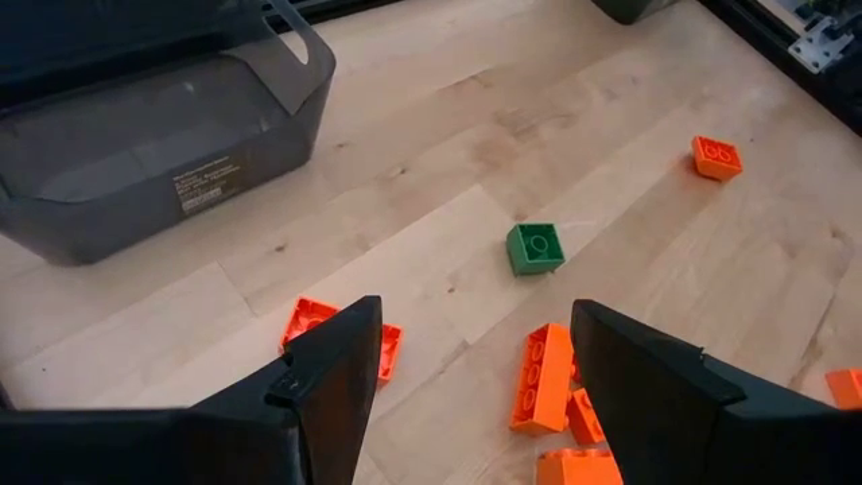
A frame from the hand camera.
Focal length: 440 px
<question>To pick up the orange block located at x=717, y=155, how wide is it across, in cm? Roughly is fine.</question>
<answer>I'd put it at 5 centimeters.</answer>
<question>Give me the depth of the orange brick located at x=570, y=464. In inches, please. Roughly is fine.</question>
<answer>It's 10 inches away.</answer>
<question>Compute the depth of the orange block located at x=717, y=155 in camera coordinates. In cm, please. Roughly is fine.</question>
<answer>It's roughly 43 centimeters from the lens.</answer>
